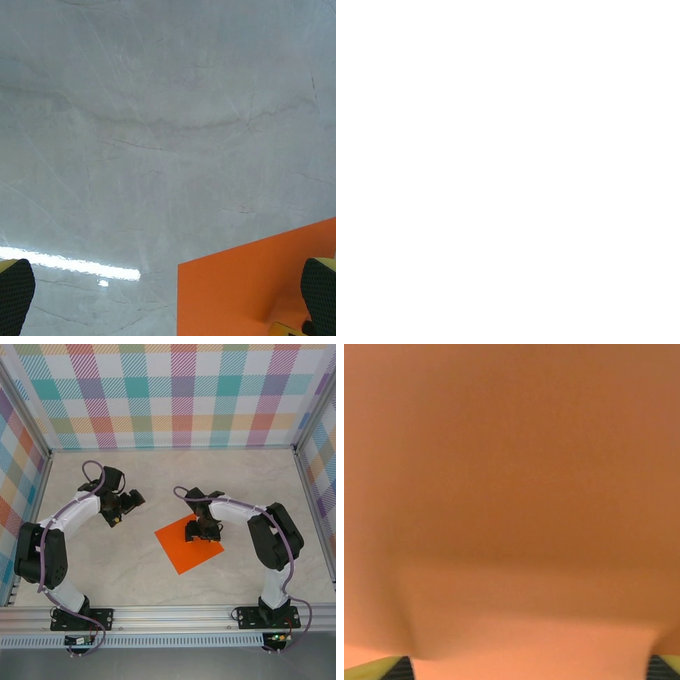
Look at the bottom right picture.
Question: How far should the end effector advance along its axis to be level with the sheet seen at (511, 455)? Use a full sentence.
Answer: The along-axis distance from the fingertips to the sheet seen at (511, 455) works out to 0.2 in.

